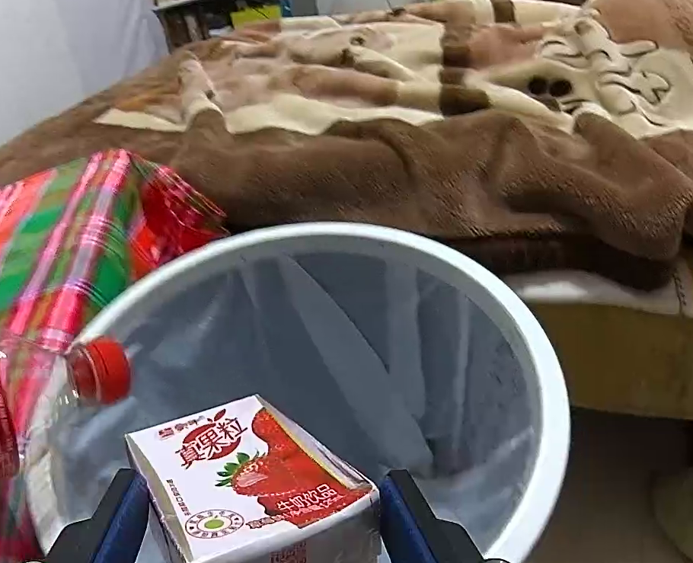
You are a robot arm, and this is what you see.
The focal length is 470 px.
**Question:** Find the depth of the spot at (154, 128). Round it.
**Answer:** About 68 centimetres

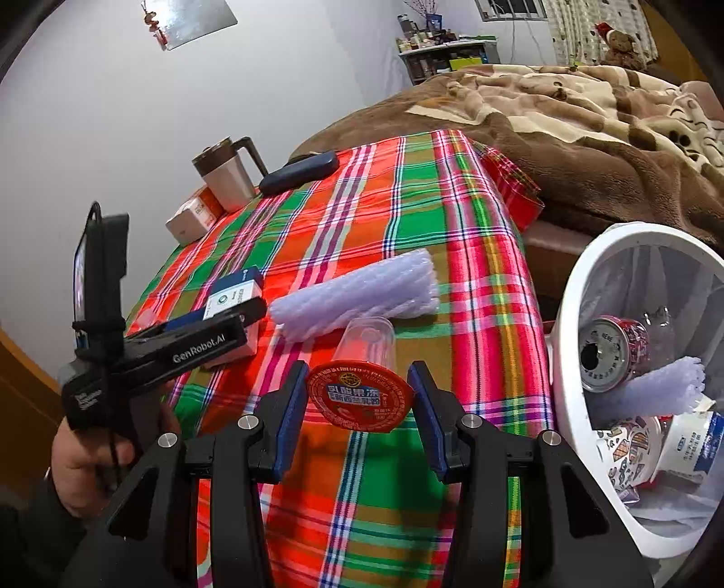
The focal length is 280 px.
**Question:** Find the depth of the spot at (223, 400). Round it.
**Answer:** About 19 centimetres

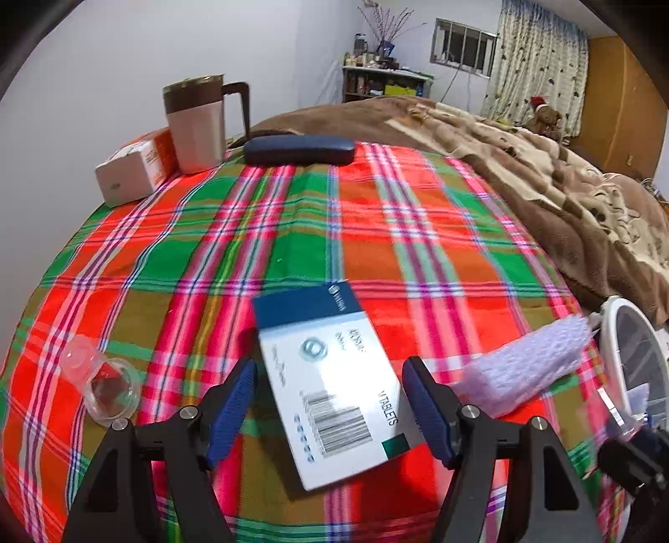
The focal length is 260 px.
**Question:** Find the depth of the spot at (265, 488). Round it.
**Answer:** About 9 centimetres

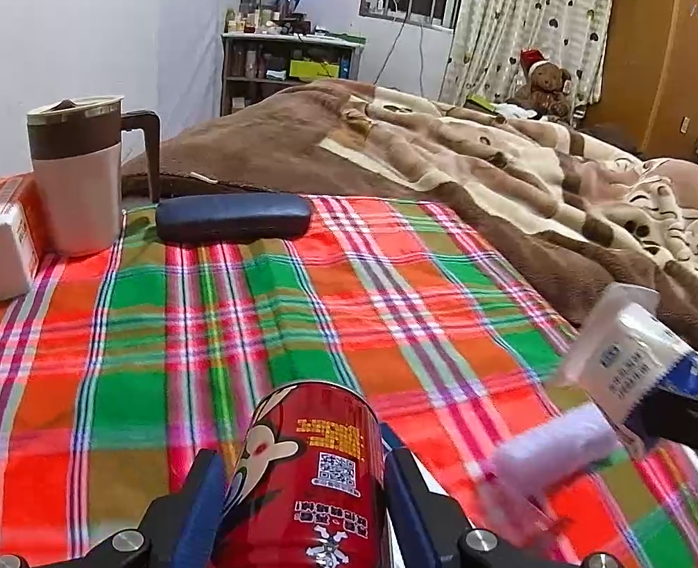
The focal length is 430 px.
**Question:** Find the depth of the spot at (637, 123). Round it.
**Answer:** About 172 centimetres

